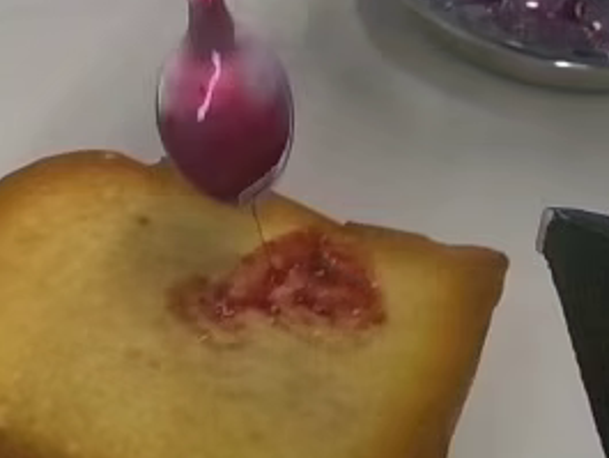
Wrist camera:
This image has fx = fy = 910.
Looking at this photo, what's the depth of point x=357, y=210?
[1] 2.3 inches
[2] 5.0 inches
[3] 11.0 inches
3
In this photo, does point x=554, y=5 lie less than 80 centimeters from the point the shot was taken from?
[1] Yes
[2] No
1
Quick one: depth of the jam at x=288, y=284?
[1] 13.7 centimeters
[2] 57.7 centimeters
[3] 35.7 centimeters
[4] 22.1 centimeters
4
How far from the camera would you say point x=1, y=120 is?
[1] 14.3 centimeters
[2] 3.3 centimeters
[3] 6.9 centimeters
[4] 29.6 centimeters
4
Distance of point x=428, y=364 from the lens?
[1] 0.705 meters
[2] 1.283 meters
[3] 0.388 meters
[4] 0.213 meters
4
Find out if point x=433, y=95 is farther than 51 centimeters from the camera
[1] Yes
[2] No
2
